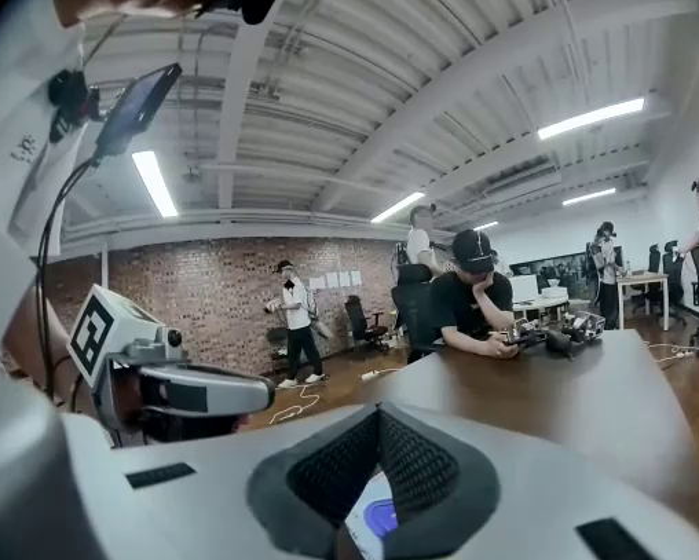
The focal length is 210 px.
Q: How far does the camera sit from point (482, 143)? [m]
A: About 2.39 m.
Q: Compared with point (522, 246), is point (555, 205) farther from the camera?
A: Nope.
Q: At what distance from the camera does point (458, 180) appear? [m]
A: Depth: 3.09 m.
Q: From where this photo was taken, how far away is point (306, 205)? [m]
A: It's about 4.00 m away.
